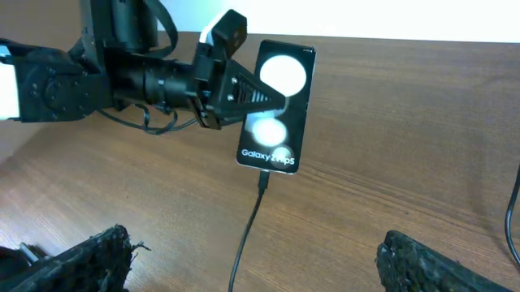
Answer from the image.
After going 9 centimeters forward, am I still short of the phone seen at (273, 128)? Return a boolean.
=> True
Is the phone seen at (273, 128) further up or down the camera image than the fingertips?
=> The phone seen at (273, 128) is further up in the camera image.
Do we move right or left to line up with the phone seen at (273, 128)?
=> From what I can see, right.
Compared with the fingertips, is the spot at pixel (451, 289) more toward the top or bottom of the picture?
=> The spot at pixel (451, 289) is closer to the bottom edge than the fingertips.
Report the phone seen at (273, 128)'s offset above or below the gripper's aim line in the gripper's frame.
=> It's 3.8 centimeters down.
